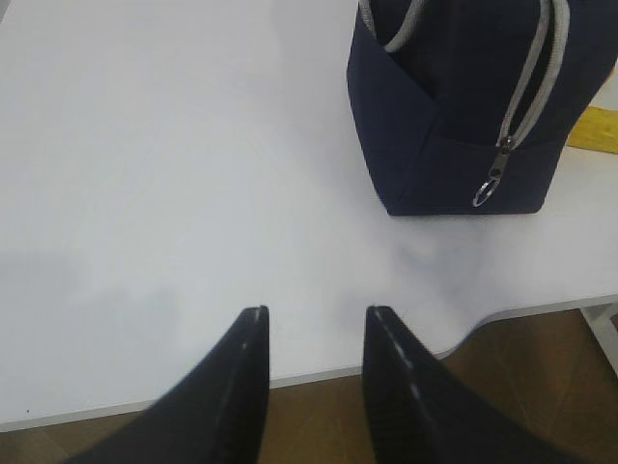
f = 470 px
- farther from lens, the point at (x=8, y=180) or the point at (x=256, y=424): The point at (x=8, y=180)
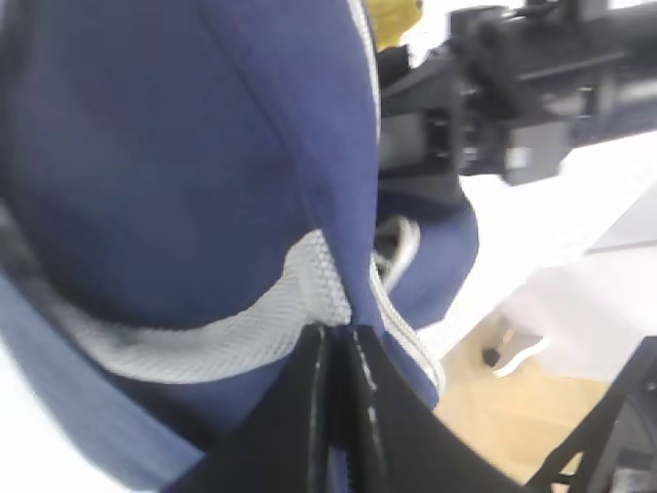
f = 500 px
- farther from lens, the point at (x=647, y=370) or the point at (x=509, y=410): The point at (x=509, y=410)
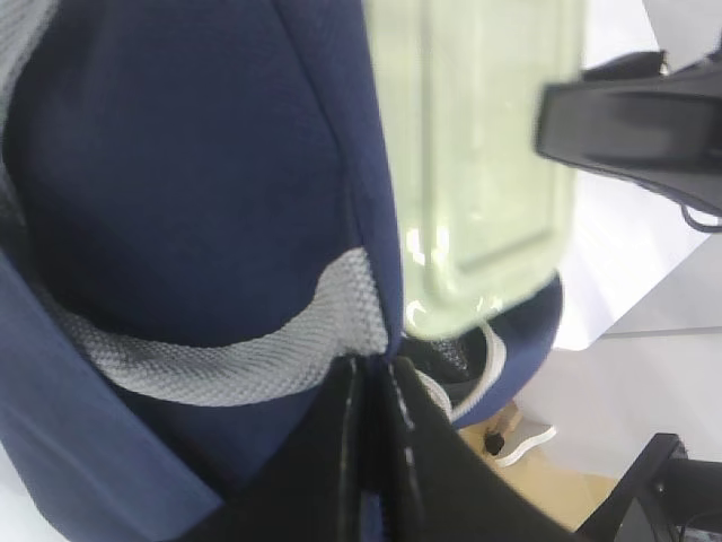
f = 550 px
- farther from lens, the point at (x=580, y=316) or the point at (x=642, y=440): The point at (x=642, y=440)
